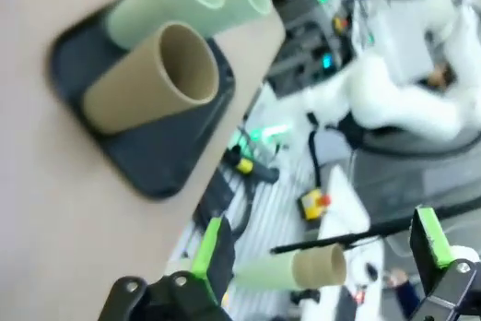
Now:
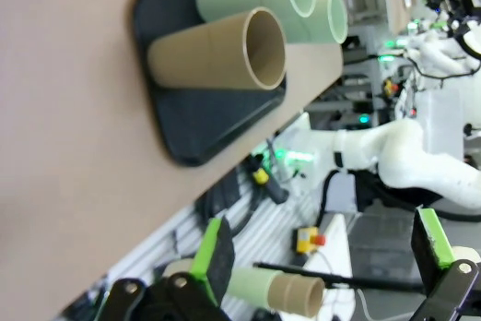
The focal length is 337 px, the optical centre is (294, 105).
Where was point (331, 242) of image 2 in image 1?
[336, 197]
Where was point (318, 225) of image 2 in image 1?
[319, 185]
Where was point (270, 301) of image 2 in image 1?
[298, 281]
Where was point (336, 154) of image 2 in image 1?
[309, 115]
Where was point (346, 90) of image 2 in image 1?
[301, 40]
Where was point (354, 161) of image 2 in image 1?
[328, 115]
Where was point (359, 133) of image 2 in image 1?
[324, 85]
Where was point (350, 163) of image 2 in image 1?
[325, 118]
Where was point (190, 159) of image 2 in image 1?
[165, 189]
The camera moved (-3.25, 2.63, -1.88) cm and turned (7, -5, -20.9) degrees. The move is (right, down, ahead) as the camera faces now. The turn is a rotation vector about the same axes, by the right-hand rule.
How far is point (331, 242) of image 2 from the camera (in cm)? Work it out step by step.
In image 1: (336, 197)
Lens distortion: too large to triangulate
Estimated depth ≈ 116.2 cm
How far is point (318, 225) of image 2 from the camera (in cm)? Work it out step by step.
In image 1: (319, 185)
Lens distortion: too large to triangulate
Estimated depth ≈ 117.4 cm
